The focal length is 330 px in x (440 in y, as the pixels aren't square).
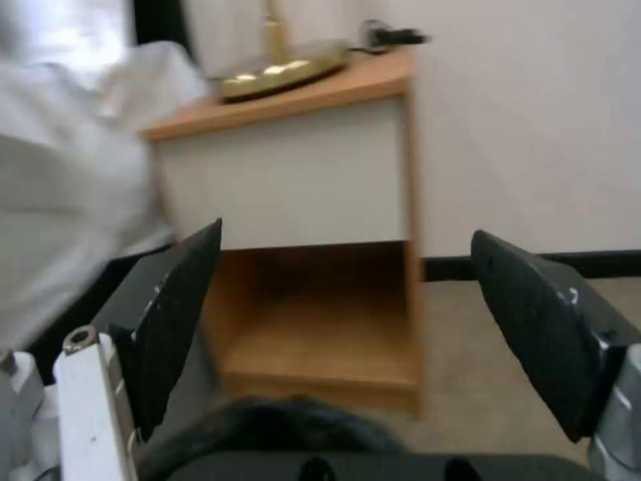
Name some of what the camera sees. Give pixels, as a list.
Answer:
- dark bag (274, 420)

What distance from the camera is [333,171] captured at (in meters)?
0.418

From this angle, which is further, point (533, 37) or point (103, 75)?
point (533, 37)

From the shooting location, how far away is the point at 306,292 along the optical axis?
775mm

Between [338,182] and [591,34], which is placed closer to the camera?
[338,182]

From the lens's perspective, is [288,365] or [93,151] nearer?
[93,151]

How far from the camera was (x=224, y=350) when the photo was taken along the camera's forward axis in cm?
64.8

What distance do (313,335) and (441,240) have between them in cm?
36.1

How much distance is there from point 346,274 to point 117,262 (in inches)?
18.89

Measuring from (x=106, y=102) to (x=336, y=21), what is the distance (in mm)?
422

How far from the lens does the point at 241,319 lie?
71.0cm

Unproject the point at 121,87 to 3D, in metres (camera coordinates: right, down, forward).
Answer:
(-0.324, -0.186, 0.527)

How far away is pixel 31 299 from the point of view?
341 mm

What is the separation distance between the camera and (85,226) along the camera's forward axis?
1.174 feet

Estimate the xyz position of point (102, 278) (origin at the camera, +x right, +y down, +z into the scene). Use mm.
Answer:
(-314, 42, 468)

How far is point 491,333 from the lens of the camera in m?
0.667

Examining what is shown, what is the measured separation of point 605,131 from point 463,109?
0.260 meters

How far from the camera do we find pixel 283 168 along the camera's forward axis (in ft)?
1.409
